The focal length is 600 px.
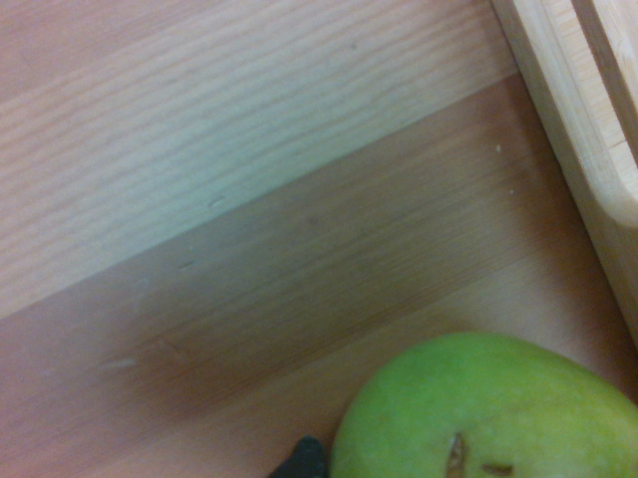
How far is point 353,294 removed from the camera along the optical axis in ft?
0.488

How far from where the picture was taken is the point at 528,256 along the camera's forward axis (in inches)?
6.02

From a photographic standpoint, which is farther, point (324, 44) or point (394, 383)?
point (324, 44)

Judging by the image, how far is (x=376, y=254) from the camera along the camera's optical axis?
0.149 meters

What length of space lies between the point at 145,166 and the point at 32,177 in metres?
0.025

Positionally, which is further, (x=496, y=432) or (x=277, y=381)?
(x=277, y=381)

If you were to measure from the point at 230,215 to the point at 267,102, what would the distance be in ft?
0.094

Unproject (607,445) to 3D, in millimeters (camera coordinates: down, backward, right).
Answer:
(34, -96, 45)

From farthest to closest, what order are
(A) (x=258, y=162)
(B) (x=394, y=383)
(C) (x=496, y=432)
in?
(A) (x=258, y=162) → (B) (x=394, y=383) → (C) (x=496, y=432)

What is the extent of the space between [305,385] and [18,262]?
0.073 meters

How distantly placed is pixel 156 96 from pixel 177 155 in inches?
0.57

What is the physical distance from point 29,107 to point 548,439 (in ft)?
0.415

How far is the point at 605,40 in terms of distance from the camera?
0.378ft

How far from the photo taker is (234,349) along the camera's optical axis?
0.146m

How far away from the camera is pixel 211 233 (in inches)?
5.69

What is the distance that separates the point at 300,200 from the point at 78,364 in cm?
6.5

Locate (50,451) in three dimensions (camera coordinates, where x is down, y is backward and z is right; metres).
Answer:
(0.052, -0.143, -0.064)

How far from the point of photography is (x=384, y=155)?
0.485ft

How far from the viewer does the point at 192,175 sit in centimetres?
14.3

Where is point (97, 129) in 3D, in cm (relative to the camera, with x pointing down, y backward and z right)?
(-2.4, -14.1, -5.2)

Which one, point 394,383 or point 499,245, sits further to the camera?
point 499,245

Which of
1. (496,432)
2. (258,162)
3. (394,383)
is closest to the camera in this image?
(496,432)

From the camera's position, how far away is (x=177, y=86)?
14.2 cm
